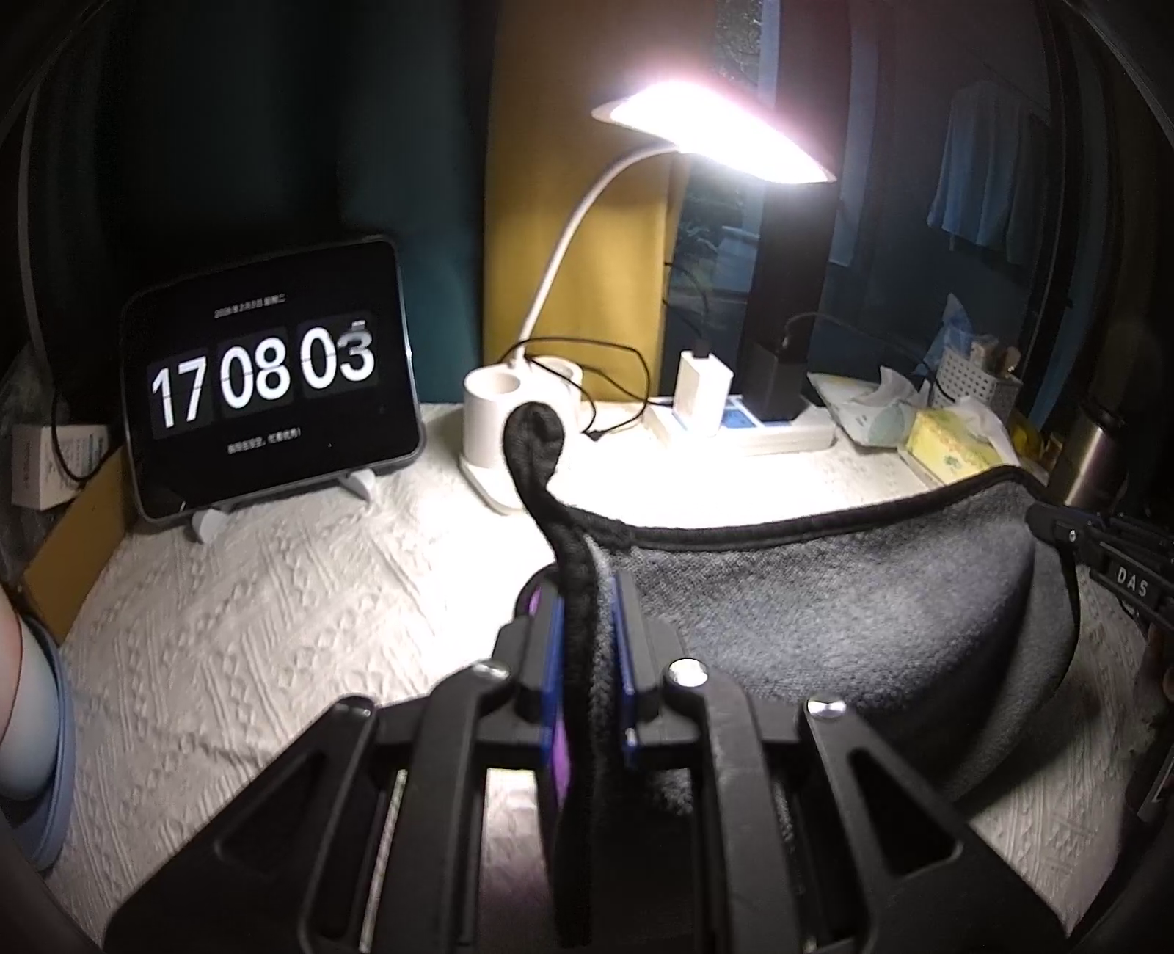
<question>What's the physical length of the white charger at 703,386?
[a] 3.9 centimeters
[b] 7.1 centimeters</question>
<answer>[b] 7.1 centimeters</answer>
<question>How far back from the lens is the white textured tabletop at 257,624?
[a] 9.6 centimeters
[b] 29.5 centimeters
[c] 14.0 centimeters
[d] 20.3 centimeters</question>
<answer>[d] 20.3 centimeters</answer>
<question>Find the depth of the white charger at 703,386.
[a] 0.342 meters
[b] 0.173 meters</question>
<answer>[a] 0.342 meters</answer>
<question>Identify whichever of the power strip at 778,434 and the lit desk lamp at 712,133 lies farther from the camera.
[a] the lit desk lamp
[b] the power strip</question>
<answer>[b] the power strip</answer>
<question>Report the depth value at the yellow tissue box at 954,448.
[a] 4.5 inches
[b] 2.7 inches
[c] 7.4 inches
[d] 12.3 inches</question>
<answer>[d] 12.3 inches</answer>
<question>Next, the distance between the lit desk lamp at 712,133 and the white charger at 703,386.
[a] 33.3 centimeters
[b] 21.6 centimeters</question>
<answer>[b] 21.6 centimeters</answer>
